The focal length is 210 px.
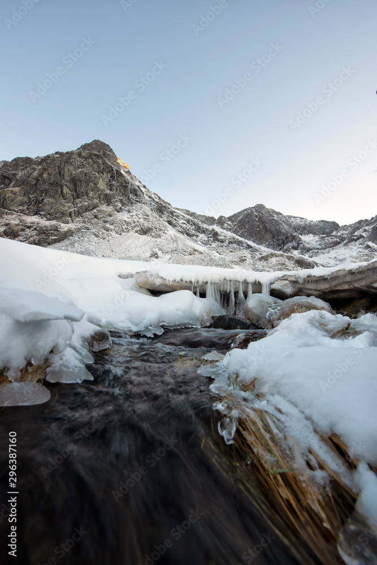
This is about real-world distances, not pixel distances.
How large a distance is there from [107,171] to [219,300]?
31679 mm

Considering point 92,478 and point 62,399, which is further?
point 62,399

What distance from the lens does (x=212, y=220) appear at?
52.3 meters

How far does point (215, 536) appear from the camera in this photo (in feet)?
3.38

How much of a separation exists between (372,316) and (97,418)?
3.60 m

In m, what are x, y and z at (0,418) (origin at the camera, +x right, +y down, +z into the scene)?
(-1.49, 1.09, 1.65)

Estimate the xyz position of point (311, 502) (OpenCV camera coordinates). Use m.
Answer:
(0.58, 1.04, 0.98)

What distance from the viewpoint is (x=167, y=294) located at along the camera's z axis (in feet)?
21.9

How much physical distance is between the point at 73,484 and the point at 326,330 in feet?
9.74

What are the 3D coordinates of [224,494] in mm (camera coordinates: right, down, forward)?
(210, 1230, 1206)

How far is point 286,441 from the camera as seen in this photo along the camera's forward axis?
4.11ft

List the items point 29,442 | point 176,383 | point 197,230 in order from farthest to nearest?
point 197,230
point 176,383
point 29,442

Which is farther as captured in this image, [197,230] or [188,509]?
[197,230]

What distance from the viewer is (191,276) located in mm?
7176

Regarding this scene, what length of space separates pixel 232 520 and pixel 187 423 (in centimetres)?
70

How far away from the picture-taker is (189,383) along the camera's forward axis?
93.8 inches

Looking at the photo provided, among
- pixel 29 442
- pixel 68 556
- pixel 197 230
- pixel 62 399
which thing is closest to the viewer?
pixel 68 556

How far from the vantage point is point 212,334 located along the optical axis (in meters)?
4.64

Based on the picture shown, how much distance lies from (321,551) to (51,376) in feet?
8.14

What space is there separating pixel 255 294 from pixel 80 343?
5.40 meters

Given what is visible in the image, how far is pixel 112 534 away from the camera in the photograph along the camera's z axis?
1042 millimetres

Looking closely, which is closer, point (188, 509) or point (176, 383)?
point (188, 509)

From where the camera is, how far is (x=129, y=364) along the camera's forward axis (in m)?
2.95
